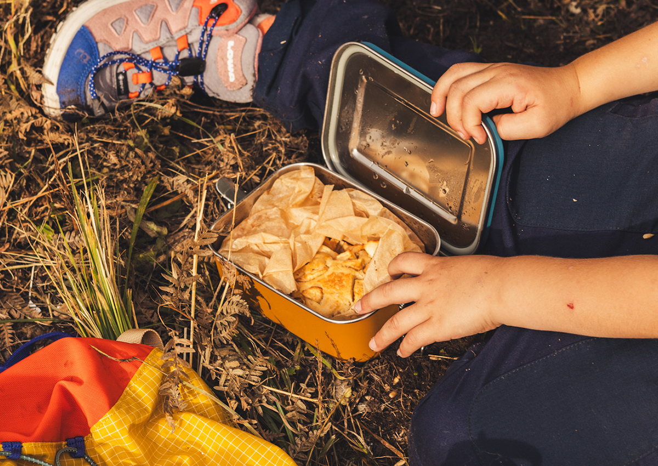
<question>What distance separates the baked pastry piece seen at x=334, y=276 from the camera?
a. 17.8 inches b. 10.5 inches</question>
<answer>a. 17.8 inches</answer>
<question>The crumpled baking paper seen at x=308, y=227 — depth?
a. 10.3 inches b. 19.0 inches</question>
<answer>b. 19.0 inches</answer>
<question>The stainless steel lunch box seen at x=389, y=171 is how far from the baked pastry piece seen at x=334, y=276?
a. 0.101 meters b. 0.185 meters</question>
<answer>a. 0.101 meters</answer>
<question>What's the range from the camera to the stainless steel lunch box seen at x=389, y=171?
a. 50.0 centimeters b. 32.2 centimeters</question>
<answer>a. 50.0 centimeters</answer>
